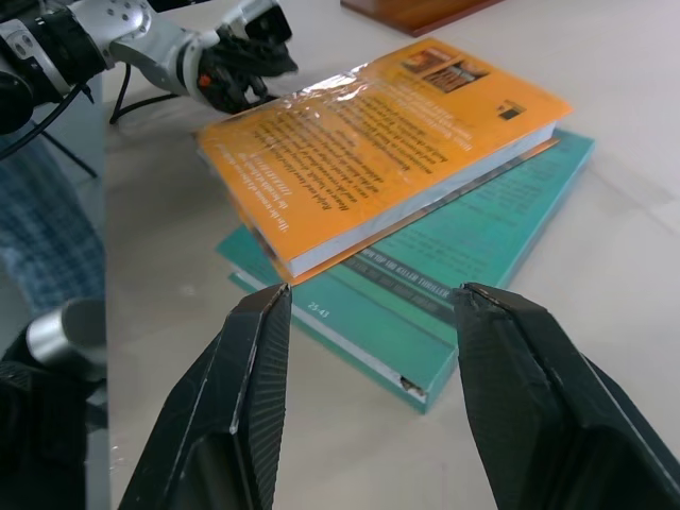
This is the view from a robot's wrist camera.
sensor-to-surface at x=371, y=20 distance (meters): 0.548
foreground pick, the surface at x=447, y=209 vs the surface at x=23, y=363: surface at x=447, y=209
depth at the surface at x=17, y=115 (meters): 0.323
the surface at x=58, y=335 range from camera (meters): 0.391
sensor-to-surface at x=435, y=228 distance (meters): 0.266
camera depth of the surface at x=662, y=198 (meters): 0.288
